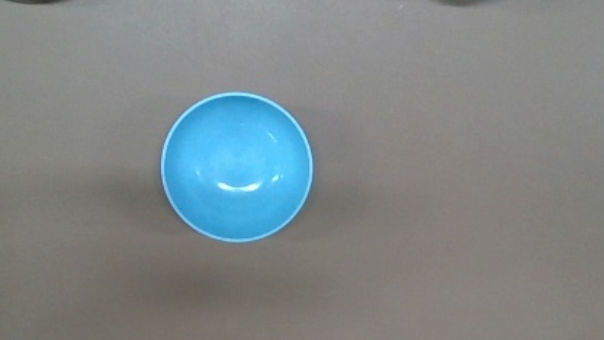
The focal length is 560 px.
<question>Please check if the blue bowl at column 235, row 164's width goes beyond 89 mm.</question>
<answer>Yes</answer>
